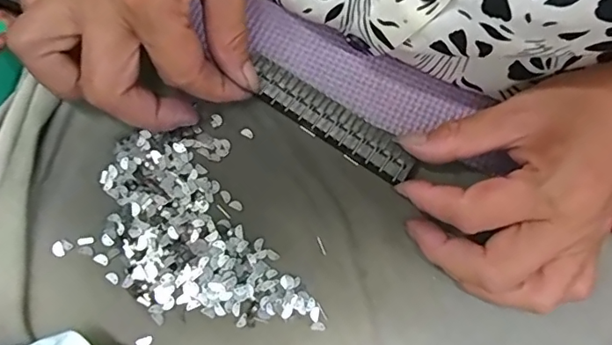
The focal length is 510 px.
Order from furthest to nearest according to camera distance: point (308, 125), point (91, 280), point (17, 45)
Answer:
point (308, 125) > point (91, 280) > point (17, 45)

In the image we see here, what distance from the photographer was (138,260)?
0.231 m

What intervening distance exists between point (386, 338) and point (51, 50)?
0.190 meters

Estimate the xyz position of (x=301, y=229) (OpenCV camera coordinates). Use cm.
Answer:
(-0.2, 2.7, 24.6)

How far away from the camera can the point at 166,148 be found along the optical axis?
25.0 cm

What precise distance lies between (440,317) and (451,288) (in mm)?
15

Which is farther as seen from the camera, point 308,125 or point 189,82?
point 308,125

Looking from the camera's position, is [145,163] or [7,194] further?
[145,163]

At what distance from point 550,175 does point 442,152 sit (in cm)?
5.2

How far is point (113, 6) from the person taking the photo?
0.198 meters

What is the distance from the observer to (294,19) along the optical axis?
0.933 ft

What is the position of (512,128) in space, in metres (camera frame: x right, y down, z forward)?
(0.092, -0.020, 0.229)

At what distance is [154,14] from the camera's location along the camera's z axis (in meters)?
0.196

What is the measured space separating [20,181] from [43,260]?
3.7 cm

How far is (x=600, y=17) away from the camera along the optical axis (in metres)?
0.175

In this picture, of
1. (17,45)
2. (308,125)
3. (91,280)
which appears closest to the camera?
(17,45)

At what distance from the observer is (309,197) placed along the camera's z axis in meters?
0.251

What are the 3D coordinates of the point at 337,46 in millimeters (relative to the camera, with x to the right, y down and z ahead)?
(17, -70, 282)

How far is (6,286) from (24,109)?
77 millimetres

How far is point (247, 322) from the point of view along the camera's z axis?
0.754 feet

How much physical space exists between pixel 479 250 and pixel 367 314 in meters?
0.059

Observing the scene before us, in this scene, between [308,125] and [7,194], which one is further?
[308,125]

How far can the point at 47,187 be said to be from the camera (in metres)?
0.237
